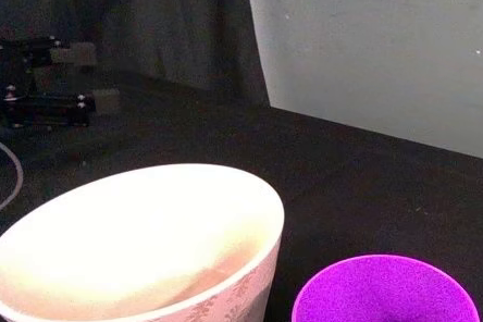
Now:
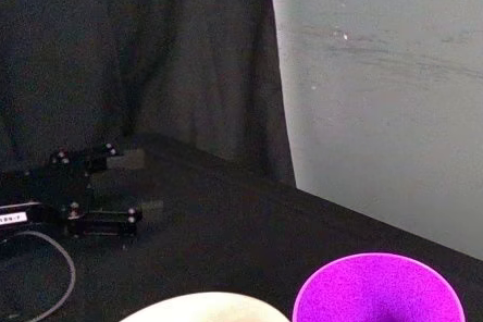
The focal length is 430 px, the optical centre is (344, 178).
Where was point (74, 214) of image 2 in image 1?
[11, 96]
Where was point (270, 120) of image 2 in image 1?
[241, 51]
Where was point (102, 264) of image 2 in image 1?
[59, 181]
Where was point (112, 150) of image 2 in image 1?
[56, 42]
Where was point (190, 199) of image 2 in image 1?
[157, 121]
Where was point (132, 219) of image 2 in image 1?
[82, 104]
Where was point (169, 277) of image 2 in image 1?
hidden
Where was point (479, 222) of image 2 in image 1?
[466, 145]
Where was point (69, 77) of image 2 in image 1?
[12, 4]
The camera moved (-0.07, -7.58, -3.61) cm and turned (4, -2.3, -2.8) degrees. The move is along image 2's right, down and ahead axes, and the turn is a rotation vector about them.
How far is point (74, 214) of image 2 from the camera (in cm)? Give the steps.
Match in image 1: (11, 96)
Lens distortion: too large to triangulate
Depth by eye: about 35.0 cm
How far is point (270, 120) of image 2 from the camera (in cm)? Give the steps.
Match in image 1: (241, 51)
Lens distortion: small
With the camera's turn undone = (241, 51) rotated by (-4, 2.3, 2.8) degrees = (266, 80)
Disparity in y = 80 - 120 = -40 px
Pixels from centre = 80 - 178 = -98 px
Depth = (focal length * move down - pixels from centre * move ahead) / disparity = (430 * (-7.58) - (-98) * (-3.61)) / (-40) = (-3259.4 - 353.78) / (-40) = -3613.18 / (-40) = 90.3 cm
